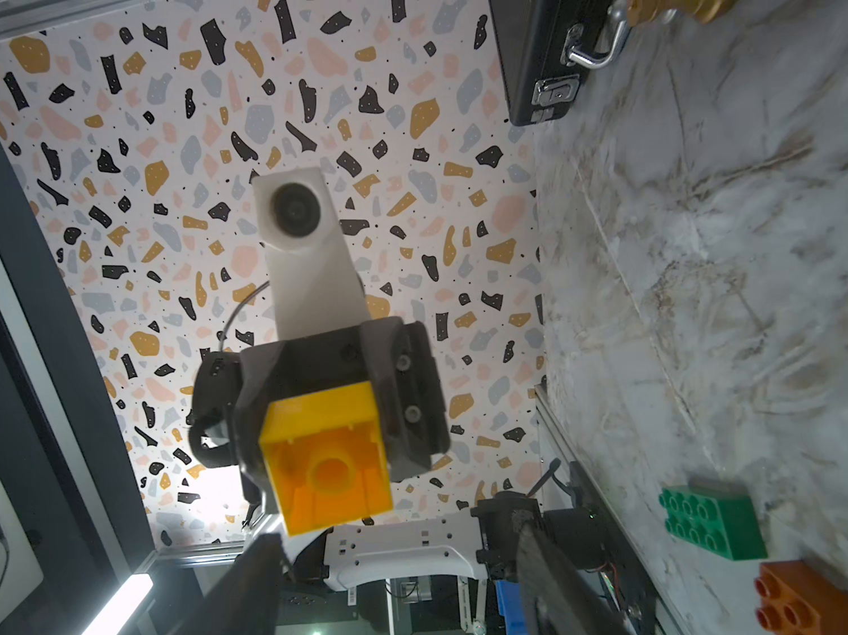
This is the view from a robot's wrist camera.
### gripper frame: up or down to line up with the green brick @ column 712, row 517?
Down

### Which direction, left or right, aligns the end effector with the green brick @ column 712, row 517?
Right

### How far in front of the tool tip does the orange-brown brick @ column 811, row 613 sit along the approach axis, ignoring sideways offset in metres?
0.042 m

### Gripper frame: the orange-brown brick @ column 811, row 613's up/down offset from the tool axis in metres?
0.097 m down

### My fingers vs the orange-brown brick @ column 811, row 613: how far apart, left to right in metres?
0.188 m right

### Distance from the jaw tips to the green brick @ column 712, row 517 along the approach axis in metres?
0.098 m

